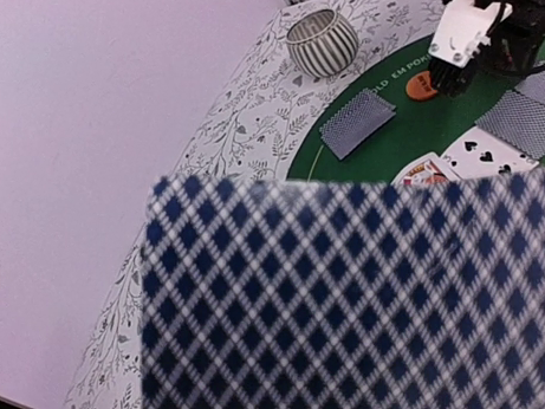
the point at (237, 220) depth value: 0.05m
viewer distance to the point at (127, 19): 0.60m
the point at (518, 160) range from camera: 0.32m
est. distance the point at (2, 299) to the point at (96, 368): 0.17m
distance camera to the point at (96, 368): 0.54m
